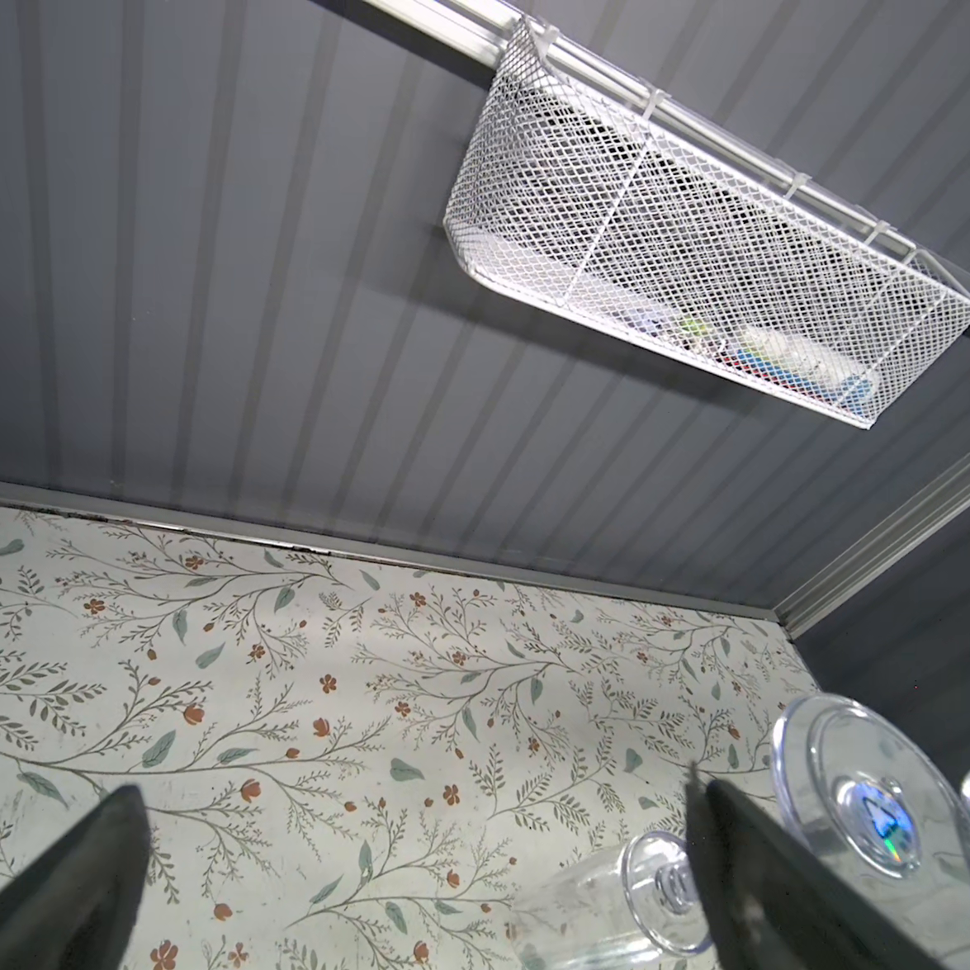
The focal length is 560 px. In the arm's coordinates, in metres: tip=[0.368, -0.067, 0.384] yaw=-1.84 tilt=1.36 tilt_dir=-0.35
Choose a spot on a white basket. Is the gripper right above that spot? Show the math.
White basket: at (603, 221)
Going straight down, the gripper lands: below the image
Offset right in the image ≈ 0.103 m
Offset up in the image ≈ 0.307 m
Image right, in the arm's axes = (cos(yaw), sin(yaw)) = (cos(-1.84), sin(-1.84)) = (-0.266, -0.964)
Image up, in the arm's axes = (-sin(yaw), cos(yaw)) = (0.964, -0.266)
Move = offset right × image right + offset up × image up = 0.103 × (-0.266, -0.964) + 0.307 × (0.964, -0.266) = (0.269, -0.181) m
Target = tip + move = (0.368, -0.067) + (0.269, -0.181) = (0.637, -0.248) m
Length of the move = √(0.269² + (-0.181)²) = 0.324 m
Lined up (within 0.02 m)? 0.324 ≥ 0.02, so no
